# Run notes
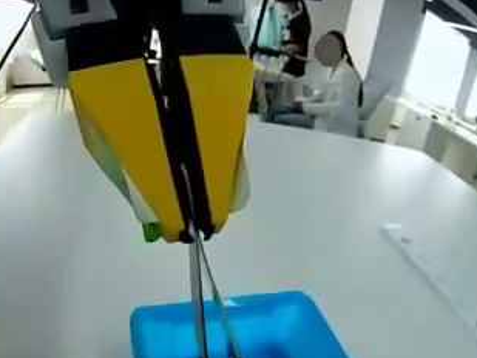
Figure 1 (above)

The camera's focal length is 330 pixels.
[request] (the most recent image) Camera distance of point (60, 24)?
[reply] Approx. 8.6 cm.
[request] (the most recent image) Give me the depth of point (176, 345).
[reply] Approx. 18.7 cm.
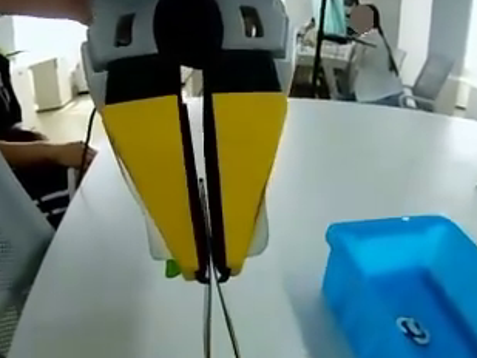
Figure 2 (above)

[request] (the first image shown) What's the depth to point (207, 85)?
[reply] Approx. 8.9 cm.
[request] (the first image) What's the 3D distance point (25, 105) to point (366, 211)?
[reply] Approx. 356.4 cm.
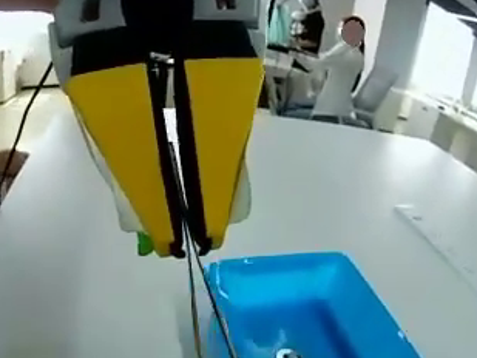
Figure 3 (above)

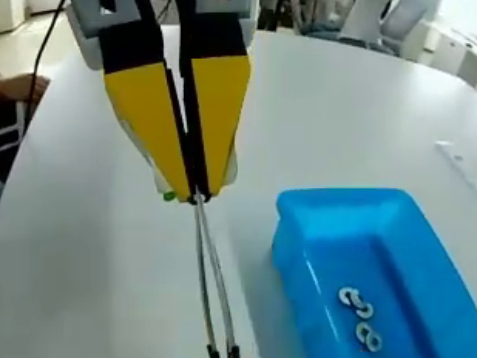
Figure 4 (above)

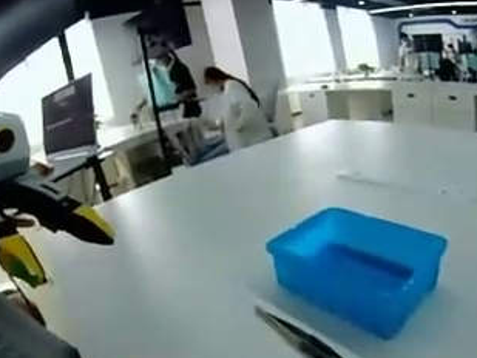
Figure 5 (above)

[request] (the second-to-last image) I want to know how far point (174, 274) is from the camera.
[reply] Approx. 21.9 cm.
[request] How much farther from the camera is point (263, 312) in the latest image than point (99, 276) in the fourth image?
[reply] 11.5 cm.
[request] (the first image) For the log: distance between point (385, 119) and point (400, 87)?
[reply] Approx. 58.5 cm.
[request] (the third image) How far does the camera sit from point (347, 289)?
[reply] Approx. 25.2 cm.
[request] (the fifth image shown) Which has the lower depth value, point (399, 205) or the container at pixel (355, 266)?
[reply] The container at pixel (355, 266).
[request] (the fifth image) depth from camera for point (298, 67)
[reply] Approx. 483.2 cm.
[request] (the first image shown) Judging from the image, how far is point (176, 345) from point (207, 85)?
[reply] Approx. 16.7 cm.
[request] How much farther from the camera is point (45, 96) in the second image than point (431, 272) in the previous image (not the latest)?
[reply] 315.2 cm.
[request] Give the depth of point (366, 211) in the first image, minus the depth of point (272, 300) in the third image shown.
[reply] 22.0 cm.
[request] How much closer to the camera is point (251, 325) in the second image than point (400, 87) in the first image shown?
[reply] 365.0 cm.
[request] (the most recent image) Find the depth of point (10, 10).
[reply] Approx. 77.6 cm.
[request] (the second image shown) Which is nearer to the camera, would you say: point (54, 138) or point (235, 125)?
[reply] Point (235, 125).
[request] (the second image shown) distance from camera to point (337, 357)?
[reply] Approx. 17.7 cm.
